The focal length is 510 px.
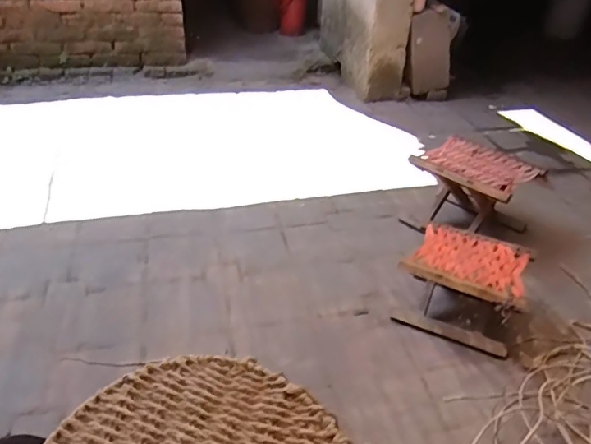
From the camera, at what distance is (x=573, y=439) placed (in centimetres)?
105.8

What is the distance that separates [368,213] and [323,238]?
21.5 centimetres

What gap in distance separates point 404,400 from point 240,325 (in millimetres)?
433

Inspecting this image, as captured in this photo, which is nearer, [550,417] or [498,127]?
[550,417]

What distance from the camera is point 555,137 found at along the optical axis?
2440 mm

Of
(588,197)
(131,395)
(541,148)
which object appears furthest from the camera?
(541,148)

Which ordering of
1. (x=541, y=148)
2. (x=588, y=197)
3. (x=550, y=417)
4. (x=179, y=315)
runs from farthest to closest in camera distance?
(x=541, y=148) → (x=588, y=197) → (x=179, y=315) → (x=550, y=417)

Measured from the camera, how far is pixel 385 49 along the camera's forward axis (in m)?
2.569

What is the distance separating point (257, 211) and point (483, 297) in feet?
2.708

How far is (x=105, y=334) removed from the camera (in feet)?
4.233

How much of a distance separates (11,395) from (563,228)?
1.708 m

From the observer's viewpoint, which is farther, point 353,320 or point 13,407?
point 353,320

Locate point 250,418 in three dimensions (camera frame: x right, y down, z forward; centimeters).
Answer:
(-3.7, 16.3, 42.6)

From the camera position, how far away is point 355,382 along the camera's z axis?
3.782 feet

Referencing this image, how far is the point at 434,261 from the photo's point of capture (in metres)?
1.243

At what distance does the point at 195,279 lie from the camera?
1432 mm

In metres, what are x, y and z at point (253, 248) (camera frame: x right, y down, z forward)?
(-0.129, 0.081, 1.567)

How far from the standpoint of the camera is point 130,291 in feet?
4.568

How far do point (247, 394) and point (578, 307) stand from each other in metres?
1.271

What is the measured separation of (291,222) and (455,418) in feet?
2.703

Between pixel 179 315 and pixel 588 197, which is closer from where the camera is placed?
pixel 179 315

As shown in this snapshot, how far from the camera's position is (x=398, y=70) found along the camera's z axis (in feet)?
8.725

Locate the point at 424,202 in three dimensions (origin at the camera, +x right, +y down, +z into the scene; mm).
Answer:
(455, -68, 1808)
